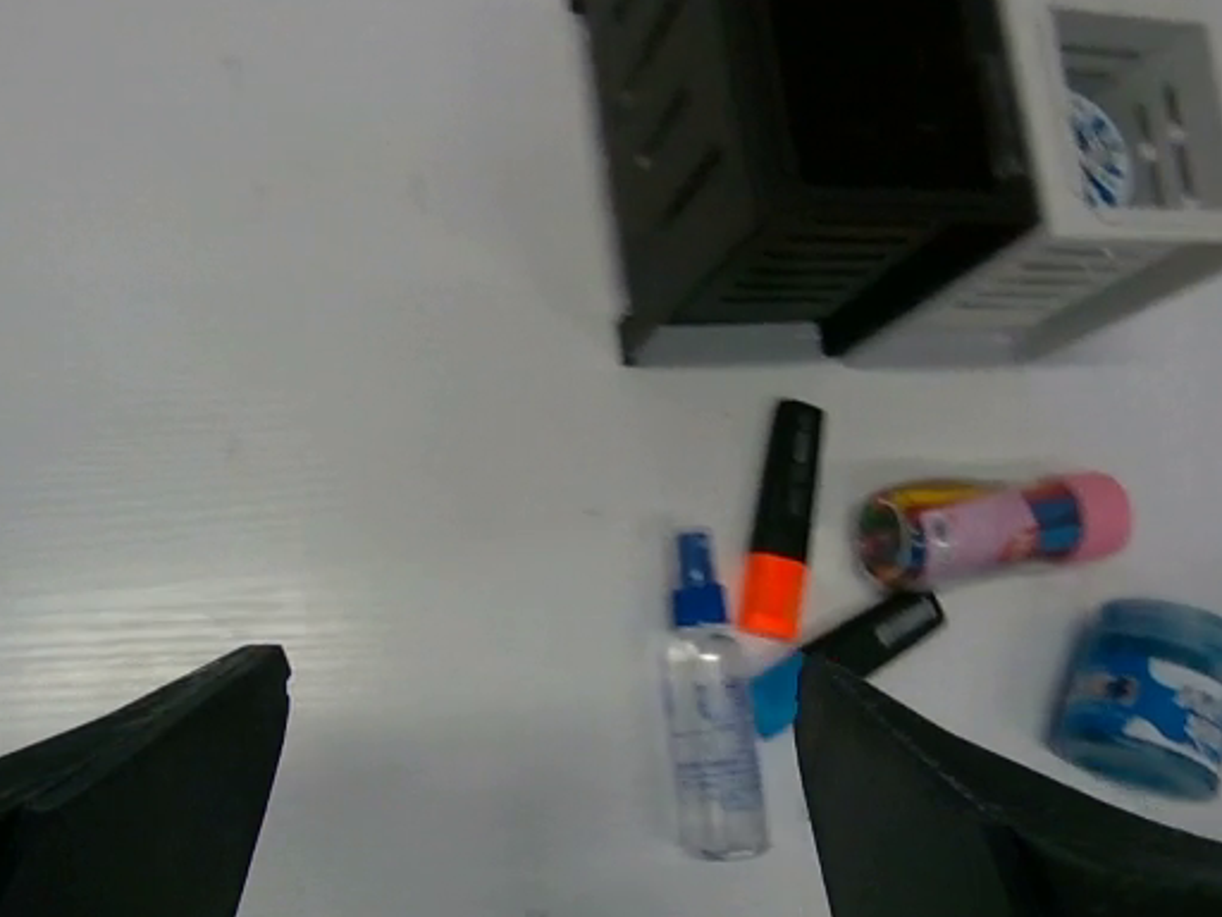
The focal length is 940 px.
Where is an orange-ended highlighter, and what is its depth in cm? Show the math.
Pixel: (776, 571)
Edges: (766, 636), (805, 405)
Size in the image = sqrt((805 - 766)**2 + (636 - 405)**2) = 234 px
True size ~ 10.2 cm
Depth = focal length * true size / size in the image = 940 * 10.2 / 234 = 41.0 cm
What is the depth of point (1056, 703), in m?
0.44
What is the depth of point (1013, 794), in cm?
8.9
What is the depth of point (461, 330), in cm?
38.1
